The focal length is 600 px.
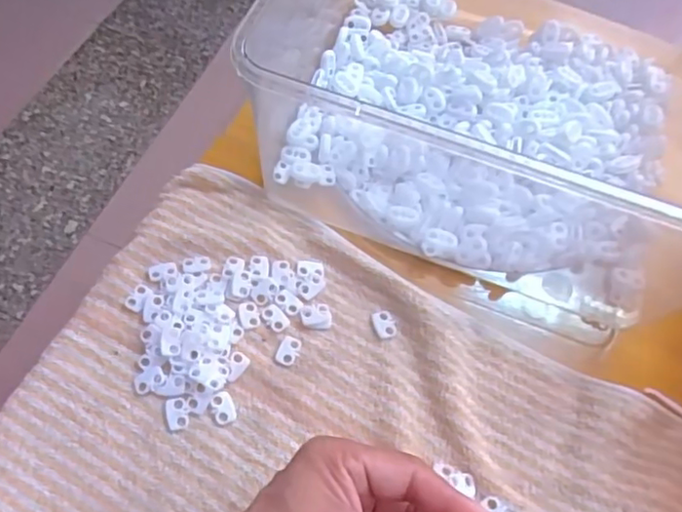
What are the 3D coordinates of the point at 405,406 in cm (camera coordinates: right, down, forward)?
(3.7, 8.9, 36.9)

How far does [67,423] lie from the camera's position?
0.328 m

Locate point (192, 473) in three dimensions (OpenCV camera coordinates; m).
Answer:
(-0.083, 0.121, 0.329)

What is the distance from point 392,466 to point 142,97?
0.994 metres

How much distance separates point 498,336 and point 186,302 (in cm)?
20.0

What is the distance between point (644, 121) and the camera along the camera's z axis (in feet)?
1.587

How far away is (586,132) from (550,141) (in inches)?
1.33

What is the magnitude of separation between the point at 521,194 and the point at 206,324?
23.2 centimetres

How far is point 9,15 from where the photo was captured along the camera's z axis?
149.1 cm

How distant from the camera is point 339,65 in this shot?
47.4cm

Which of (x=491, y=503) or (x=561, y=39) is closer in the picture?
(x=491, y=503)

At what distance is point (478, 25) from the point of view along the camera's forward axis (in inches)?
21.16

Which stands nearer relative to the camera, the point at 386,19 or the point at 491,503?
the point at 491,503

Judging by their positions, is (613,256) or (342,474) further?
(613,256)

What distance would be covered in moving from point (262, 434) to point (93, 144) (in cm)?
85.7

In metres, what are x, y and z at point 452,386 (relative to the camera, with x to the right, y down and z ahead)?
(0.065, 0.078, 0.376)

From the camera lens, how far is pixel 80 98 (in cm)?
108.7

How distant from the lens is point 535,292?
1.369 feet

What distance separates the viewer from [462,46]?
0.530 meters

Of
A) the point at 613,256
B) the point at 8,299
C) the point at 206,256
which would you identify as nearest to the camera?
the point at 206,256

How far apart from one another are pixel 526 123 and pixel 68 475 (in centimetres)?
38.1

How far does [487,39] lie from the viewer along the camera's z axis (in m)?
0.535

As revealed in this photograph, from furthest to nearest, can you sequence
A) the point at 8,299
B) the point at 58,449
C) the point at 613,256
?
the point at 8,299
the point at 613,256
the point at 58,449
